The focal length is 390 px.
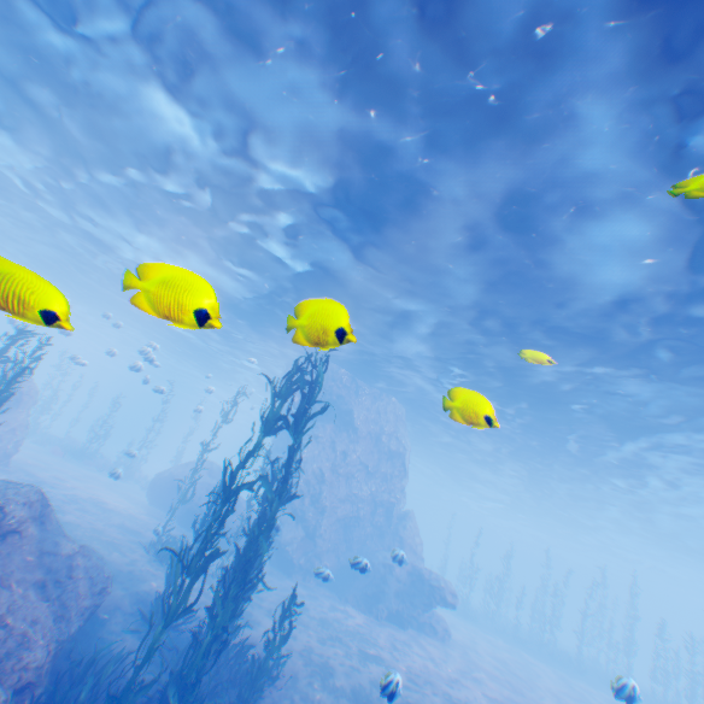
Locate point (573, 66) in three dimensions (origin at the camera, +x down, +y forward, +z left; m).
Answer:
(-5.27, 7.10, -4.09)

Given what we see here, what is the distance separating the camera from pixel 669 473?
71.4 ft

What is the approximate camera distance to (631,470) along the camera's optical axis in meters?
23.6

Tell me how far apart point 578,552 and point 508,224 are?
76759 millimetres

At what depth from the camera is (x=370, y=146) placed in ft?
33.7

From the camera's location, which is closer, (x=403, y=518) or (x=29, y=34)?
(x=29, y=34)

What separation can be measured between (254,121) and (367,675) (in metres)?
17.2

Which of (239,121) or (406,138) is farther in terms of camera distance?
(239,121)

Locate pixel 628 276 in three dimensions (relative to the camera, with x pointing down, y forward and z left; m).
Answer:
(-2.12, 10.79, -7.81)

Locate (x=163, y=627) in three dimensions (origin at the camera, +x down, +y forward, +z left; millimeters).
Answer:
(5586, 7851, 3823)

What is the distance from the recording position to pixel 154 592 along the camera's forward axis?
1198cm

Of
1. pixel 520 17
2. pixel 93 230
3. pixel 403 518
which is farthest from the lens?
pixel 403 518

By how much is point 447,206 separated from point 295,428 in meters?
7.52

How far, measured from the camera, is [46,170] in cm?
1815

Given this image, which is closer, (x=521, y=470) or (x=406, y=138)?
(x=406, y=138)

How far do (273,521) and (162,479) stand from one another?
1863cm

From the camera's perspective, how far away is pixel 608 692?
85.9 ft

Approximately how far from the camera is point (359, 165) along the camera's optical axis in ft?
36.0

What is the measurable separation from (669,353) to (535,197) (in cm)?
799

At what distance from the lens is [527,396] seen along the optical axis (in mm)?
19925

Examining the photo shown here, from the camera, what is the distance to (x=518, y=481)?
37099mm

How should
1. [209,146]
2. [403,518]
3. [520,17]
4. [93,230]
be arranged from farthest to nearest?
1. [403,518]
2. [93,230]
3. [209,146]
4. [520,17]

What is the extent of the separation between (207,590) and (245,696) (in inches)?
218
